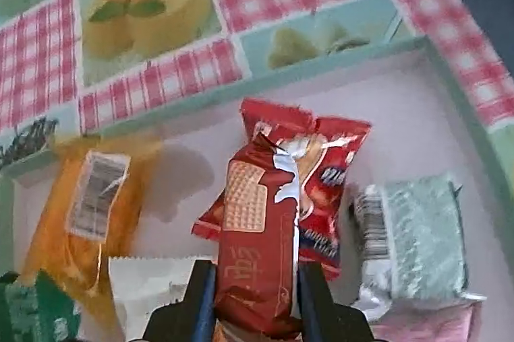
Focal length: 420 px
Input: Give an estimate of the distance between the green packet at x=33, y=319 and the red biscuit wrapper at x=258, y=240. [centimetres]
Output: I'd say 9.9 centimetres.
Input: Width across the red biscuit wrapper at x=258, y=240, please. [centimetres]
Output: Something like 2.3 centimetres.
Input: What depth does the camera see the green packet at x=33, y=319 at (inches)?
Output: That's 5.5 inches.
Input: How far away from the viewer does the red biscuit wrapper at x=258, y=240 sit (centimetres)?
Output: 11.8 centimetres, roughly.
